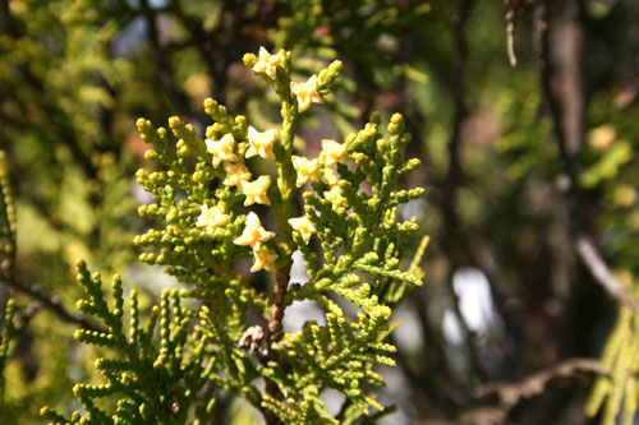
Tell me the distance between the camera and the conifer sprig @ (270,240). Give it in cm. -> 14.8cm, roughly.
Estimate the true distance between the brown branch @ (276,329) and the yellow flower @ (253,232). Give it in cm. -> approx 2.2cm
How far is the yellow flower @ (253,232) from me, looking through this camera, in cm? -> I'd say 13.8cm.
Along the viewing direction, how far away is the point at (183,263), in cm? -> It's roughly 14.6cm from the lens.
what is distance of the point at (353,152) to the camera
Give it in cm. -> That's 14.3cm.
